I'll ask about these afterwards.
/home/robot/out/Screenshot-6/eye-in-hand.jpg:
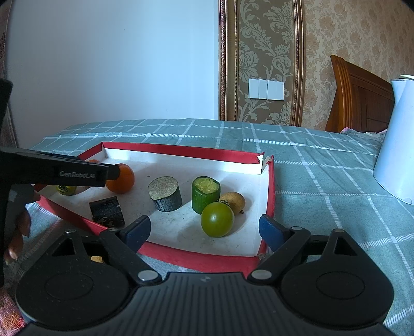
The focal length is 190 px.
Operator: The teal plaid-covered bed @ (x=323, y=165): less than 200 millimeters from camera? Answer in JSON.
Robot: {"estimate": false}
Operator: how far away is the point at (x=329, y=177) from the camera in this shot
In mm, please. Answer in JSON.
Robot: {"estimate_mm": 298}
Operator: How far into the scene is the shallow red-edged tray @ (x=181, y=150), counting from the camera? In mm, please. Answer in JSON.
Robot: {"estimate_mm": 321}
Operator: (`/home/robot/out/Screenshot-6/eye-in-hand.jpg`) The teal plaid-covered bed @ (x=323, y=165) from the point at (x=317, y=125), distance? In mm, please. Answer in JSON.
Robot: {"estimate_mm": 776}
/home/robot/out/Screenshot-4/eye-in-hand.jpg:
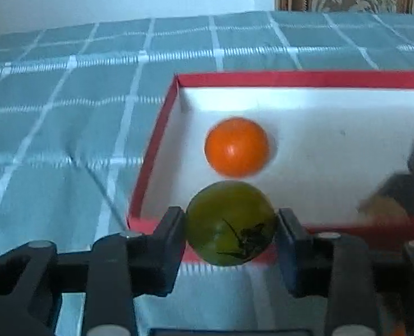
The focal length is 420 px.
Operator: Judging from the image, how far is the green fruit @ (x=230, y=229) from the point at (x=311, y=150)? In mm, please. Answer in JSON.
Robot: {"estimate_mm": 194}
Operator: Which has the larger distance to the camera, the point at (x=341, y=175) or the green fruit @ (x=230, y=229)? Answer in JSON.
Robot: {"estimate": "point at (x=341, y=175)"}
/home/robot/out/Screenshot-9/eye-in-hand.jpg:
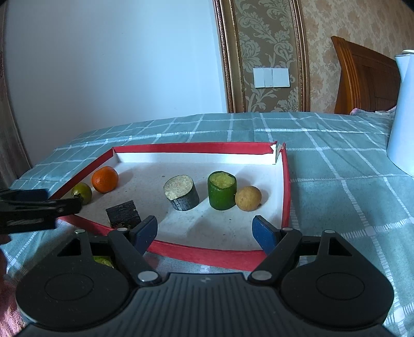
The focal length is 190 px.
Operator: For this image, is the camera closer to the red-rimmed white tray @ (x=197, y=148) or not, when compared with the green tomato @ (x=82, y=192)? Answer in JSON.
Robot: {"estimate": false}
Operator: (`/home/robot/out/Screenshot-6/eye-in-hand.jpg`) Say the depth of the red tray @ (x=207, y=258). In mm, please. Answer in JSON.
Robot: {"estimate_mm": 136}
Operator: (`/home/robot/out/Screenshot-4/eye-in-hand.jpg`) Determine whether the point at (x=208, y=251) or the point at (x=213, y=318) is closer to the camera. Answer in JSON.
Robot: {"estimate": "point at (x=208, y=251)"}
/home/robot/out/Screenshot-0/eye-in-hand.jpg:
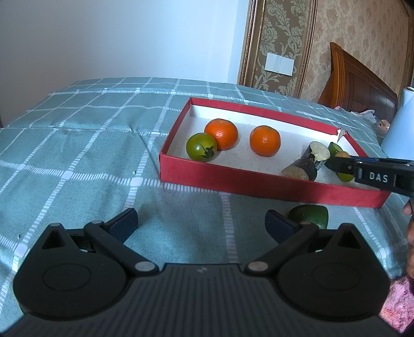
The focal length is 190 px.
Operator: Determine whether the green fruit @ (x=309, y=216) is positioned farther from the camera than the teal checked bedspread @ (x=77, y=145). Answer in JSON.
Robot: {"estimate": false}
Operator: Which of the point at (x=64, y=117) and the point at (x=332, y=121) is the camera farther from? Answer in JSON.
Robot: {"estimate": "point at (x=332, y=121)"}
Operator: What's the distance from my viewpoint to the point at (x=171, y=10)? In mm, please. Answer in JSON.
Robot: {"estimate_mm": 619}
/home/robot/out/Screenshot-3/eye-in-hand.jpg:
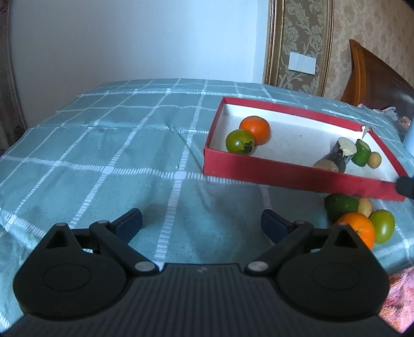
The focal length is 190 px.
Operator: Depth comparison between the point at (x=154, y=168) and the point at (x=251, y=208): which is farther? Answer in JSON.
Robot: {"estimate": "point at (x=154, y=168)"}
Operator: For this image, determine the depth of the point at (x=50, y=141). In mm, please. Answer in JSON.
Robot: {"estimate_mm": 263}
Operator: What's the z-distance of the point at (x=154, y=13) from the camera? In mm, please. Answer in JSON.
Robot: {"estimate_mm": 621}
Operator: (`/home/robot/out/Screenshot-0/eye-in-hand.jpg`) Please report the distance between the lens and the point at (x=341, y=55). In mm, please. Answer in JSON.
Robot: {"estimate_mm": 825}
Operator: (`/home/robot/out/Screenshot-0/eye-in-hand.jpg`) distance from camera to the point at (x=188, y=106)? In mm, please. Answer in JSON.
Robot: {"estimate_mm": 312}
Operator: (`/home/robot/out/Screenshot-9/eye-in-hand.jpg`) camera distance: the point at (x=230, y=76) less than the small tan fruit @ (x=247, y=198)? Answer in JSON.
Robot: {"estimate": false}
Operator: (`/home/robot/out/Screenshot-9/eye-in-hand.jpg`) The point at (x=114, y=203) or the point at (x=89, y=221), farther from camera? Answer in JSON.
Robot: {"estimate": "point at (x=114, y=203)"}
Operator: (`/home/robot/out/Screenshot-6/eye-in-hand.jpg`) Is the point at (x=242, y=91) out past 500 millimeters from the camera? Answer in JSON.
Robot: {"estimate": true}
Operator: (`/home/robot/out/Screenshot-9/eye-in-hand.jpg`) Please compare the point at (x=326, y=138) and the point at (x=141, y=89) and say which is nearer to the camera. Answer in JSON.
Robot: {"estimate": "point at (x=326, y=138)"}
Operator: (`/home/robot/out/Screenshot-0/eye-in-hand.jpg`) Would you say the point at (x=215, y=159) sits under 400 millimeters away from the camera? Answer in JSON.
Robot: {"estimate": true}
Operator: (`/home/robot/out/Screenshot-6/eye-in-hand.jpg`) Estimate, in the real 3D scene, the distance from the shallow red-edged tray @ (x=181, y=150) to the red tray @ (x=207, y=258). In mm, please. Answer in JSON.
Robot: {"estimate_mm": 215}
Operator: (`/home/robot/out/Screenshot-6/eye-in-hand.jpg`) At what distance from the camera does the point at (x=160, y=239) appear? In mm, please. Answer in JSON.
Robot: {"estimate_mm": 191}
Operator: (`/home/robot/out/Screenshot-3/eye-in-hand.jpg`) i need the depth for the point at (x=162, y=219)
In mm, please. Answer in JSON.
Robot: {"estimate_mm": 161}
